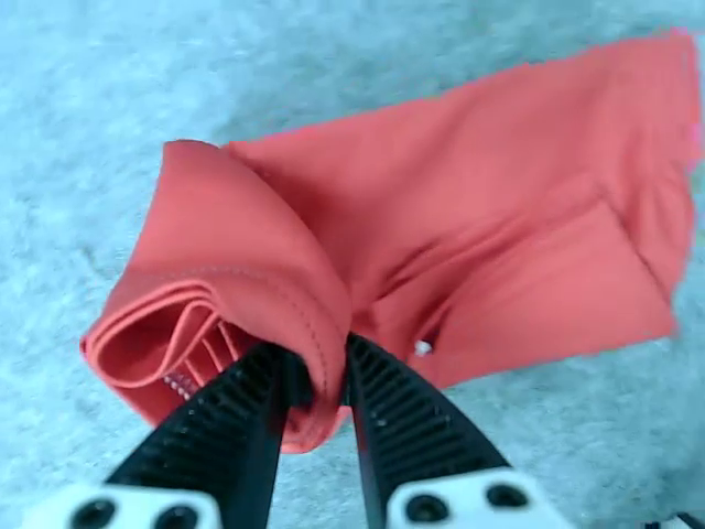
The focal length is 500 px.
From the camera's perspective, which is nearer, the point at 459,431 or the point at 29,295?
the point at 459,431

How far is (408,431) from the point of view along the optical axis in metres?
0.091

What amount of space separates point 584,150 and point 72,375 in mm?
257

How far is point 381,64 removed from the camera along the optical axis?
229mm

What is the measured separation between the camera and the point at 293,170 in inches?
8.43

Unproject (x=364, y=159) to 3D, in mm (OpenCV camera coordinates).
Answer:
(10, -42, 211)

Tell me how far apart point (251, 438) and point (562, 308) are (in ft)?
0.562

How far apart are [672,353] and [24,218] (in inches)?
12.20

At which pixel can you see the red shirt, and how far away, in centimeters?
(496, 220), 21.6 centimeters

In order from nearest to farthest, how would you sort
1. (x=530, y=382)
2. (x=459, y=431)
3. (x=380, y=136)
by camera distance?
(x=459, y=431) < (x=380, y=136) < (x=530, y=382)

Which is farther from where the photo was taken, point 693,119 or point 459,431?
point 693,119

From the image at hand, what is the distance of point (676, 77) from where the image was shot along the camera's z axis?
21.4 cm

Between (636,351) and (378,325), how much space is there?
0.422 feet

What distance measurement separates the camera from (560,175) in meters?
0.220

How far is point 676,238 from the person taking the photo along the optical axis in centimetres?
22.6

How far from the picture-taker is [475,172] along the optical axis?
218 millimetres

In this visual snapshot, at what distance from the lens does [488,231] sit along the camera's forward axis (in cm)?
21.6

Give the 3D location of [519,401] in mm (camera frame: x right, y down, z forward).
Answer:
(89, 70, 248)
